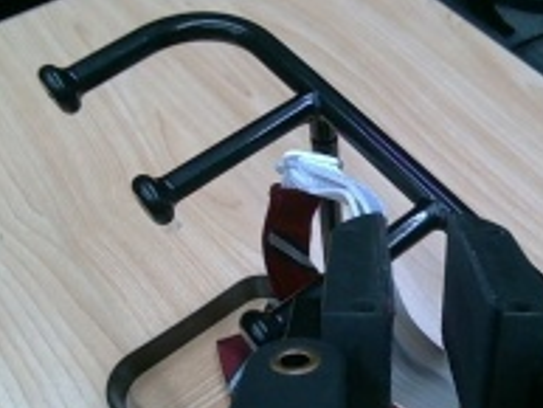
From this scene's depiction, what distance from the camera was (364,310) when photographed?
7.5 cm

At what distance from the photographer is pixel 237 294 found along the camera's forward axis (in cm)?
31.3

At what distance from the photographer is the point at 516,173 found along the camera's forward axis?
1.226 ft

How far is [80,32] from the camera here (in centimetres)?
48.2

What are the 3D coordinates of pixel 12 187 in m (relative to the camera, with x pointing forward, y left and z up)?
(0.399, 0.154, 0.009)

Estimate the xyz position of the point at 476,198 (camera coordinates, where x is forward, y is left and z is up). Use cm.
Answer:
(36.5, -12.7, 0.4)

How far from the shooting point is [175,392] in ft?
0.983

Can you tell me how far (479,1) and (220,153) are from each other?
1.421m

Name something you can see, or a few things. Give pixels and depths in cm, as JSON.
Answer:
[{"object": "black rack", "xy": [223, 29], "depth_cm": 17.5}]

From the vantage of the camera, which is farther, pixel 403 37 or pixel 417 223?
pixel 403 37

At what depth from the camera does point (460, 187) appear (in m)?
0.370

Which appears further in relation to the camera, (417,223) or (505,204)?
(505,204)

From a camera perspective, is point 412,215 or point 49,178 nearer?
point 412,215

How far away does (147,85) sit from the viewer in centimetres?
44.4

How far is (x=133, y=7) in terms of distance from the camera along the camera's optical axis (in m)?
0.496

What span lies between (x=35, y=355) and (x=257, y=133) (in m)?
0.234

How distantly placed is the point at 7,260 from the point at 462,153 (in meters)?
0.279

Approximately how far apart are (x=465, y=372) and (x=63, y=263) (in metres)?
0.314
